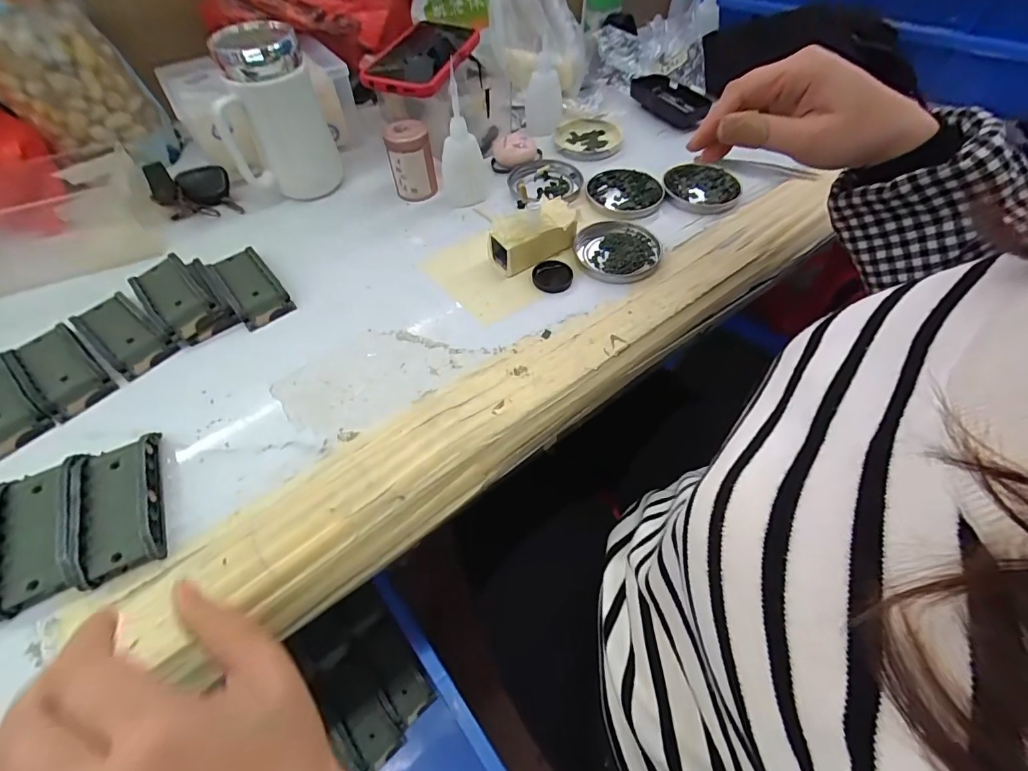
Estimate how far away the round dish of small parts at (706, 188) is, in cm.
47.5
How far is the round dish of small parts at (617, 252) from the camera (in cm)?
42.4
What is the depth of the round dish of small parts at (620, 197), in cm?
47.7
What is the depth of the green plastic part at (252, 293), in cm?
40.6
